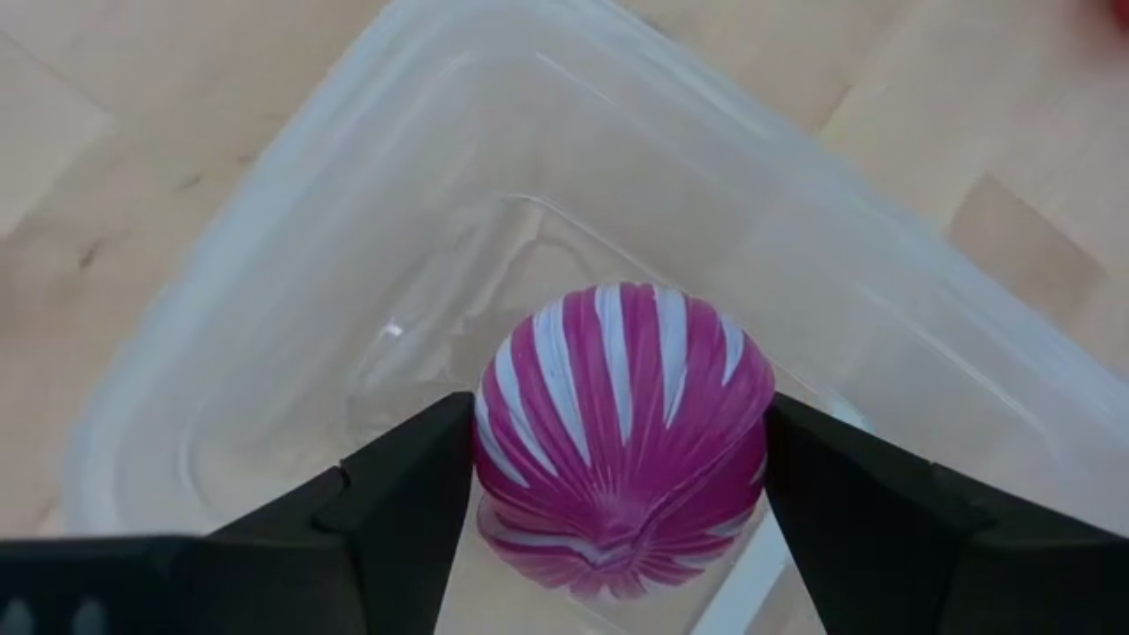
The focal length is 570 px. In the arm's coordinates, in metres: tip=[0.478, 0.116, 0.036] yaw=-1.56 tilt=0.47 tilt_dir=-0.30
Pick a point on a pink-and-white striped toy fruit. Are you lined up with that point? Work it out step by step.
Pink-and-white striped toy fruit: at (625, 388)
Where the gripper would land: (621, 421)
Offset right in the image ≈ -0.005 m
Offset up in the image ≈ 0.007 m
Image right, in the arm's axes = (cos(yaw), sin(yaw)) = (cos(-1.56), sin(-1.56)) = (0.011, -1.000)
Image up, in the arm's axes = (-sin(yaw), cos(yaw)) = (1.000, 0.011)
Move = offset right * image right + offset up * image up = -0.005 * (0.011, -1.000) + 0.007 * (1.000, 0.011) = (0.007, 0.005) m
Target = tip + move = (0.478, 0.116) + (0.007, 0.005) = (0.485, 0.121) m
Distance to move = sqrt(0.007^2 + 0.005^2) = 0.009 m
Lined up (within 0.02 m)? 0.009 < 0.02, so yes
